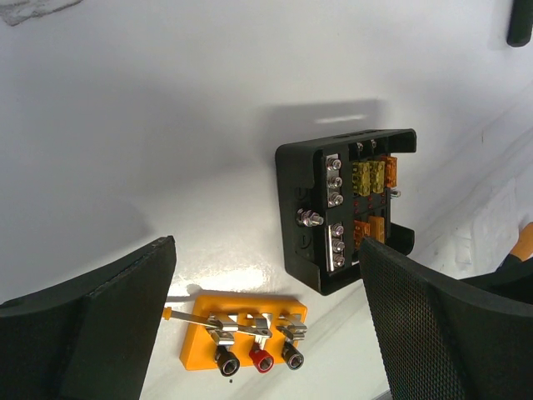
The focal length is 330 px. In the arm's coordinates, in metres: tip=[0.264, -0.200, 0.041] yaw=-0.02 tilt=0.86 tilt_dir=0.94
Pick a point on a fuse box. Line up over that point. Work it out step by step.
Fuse box: pixel (346, 212)
Spot straight below the gripper: (221, 223)
Offset right in the picture ≈ 0.067 m
Offset up in the picture ≈ 0.002 m
Picture right, in the arm's axes = (cos(yaw), sin(yaw)) = (cos(-0.02), sin(-0.02)) = (1.000, -0.020)
Picture up, in the arm's axes = (-sin(yaw), cos(yaw)) = (0.020, 1.000)
Move = offset right × picture right + offset up × picture up = 0.067 × (1.000, -0.020) + 0.002 × (0.020, 1.000) = (0.067, 0.001) m
Target = tip + move = (0.264, -0.200) + (0.067, 0.001) = (0.331, -0.199) m
Length of the move = √(0.067² + 0.001²) = 0.067 m
Lined up already (within 0.02 m)? 0.067 ≥ 0.02, so no
